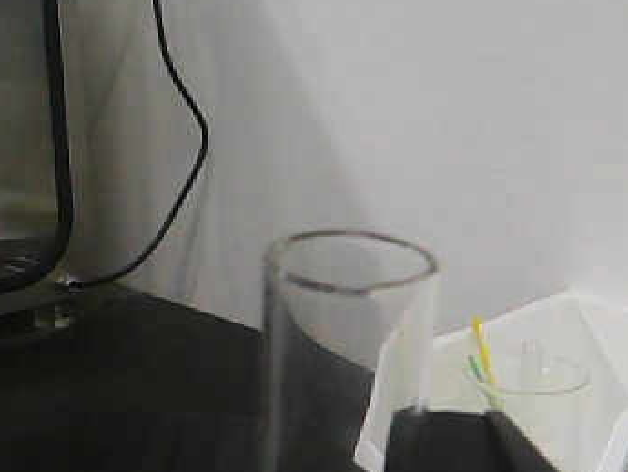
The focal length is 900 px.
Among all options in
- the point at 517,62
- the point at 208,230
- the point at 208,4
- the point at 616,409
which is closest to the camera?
the point at 616,409

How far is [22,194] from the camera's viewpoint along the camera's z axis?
947mm

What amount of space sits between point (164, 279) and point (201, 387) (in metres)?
0.30

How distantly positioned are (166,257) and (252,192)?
0.19 m

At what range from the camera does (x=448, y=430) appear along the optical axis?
0.355 ft

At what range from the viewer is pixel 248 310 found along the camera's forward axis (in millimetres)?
991

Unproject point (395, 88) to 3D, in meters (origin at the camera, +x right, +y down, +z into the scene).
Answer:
(0.073, -0.130, 0.789)

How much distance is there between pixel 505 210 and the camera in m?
0.73

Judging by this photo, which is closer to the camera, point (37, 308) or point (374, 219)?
point (374, 219)

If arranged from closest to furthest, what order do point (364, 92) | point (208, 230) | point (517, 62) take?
point (517, 62) < point (364, 92) < point (208, 230)

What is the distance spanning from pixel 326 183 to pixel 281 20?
16.6 cm

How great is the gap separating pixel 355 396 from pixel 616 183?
593mm

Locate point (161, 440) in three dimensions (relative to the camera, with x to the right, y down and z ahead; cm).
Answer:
(-1.8, 2.4, 10.8)

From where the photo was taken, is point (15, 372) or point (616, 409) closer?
point (616, 409)

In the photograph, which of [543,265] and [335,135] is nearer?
[543,265]

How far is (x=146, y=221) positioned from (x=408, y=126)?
43.1 centimetres

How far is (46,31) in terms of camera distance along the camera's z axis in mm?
926

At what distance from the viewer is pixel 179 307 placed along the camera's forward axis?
3.500 ft

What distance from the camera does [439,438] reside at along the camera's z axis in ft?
0.35

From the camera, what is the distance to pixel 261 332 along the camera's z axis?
94.2cm

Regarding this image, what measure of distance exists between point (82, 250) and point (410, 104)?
427mm

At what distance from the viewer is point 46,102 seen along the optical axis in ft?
3.10

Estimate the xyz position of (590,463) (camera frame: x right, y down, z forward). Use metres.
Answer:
(0.176, 0.145, 0.568)
